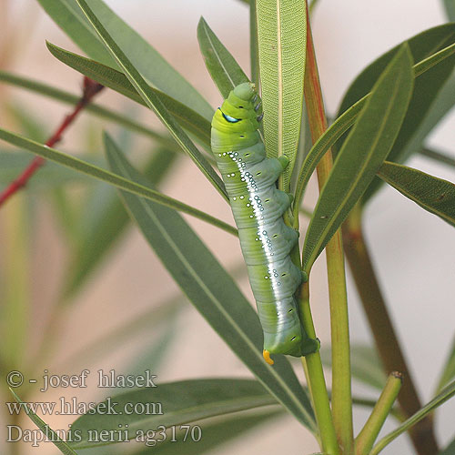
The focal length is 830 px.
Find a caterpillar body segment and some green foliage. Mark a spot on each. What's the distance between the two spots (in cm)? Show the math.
Caterpillar body segment: at (260, 219), depth ≈ 20.2 cm
Green foliage: at (210, 291), depth ≈ 25.6 cm
Difference in the image plane ≈ 2.5 cm
Depth difference = 25.6 − 20.2 = 5.4 cm
Total distance = √(difference in the image plane² + depth difference²) = √(2.5² + 5.4²) = 6.0 cm
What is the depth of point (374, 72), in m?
0.24
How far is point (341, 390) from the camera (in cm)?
20.7
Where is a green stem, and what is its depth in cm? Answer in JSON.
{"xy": [334, 268], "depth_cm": 20.5}
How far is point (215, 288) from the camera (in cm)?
25.7
